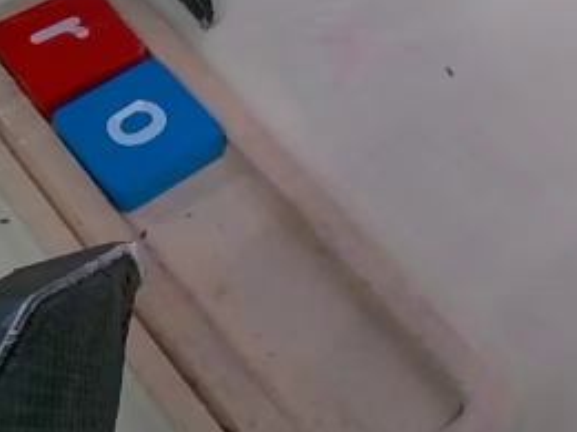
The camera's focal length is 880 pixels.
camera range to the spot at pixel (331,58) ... 0.247 m
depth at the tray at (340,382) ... 0.192 m
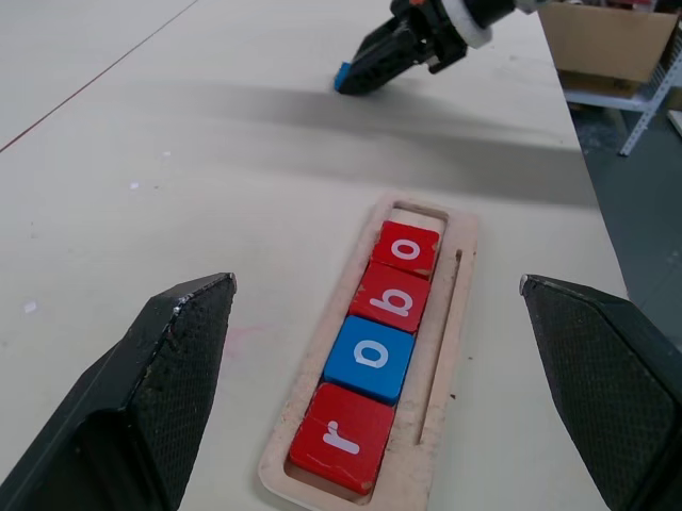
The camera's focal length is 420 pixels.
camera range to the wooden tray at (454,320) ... 0.195 m
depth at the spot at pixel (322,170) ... 0.271 m
